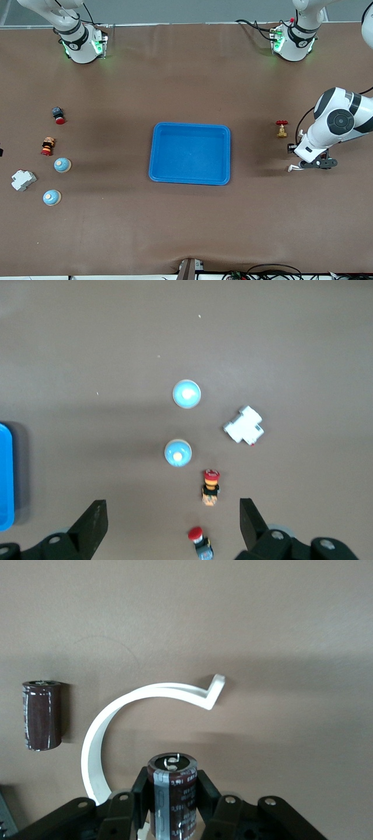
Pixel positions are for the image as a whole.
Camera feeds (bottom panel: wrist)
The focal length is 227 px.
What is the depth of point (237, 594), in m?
0.187
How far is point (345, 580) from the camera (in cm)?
17.7
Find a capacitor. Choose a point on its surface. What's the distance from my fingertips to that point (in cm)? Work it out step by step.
Where the fingertips would meet: at (174, 788), depth: about 16.4 cm
Capacitor: at (173, 794), depth: about 12.6 cm
Forward = object depth - fingertip depth = 12.6 - 16.4 = -3.8 cm
Right of the fingertips: about 0.2 cm
Down from the fingertips: about -1.1 cm
Straight-line distance = sqrt(forward^2 + right^2 + down^2) = sqrt((-3.8)^2 + 0.2^2 + (-1.1)^2) = 4.0 cm
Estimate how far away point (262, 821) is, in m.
0.100
